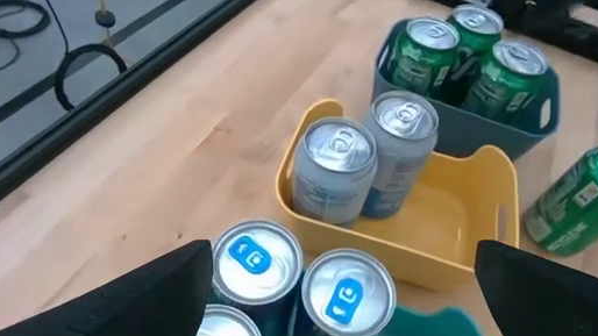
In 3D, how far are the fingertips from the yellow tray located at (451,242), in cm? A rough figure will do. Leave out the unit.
31
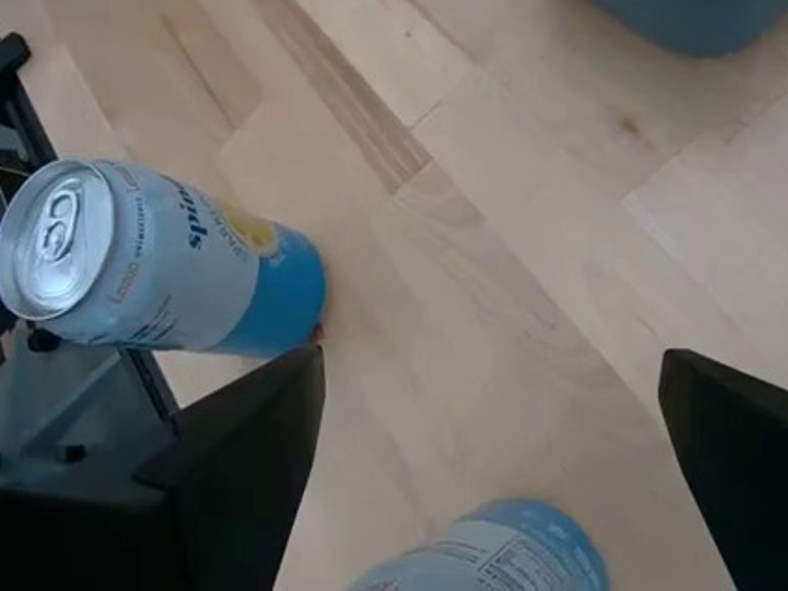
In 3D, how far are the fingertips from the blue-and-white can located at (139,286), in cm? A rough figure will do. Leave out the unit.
14
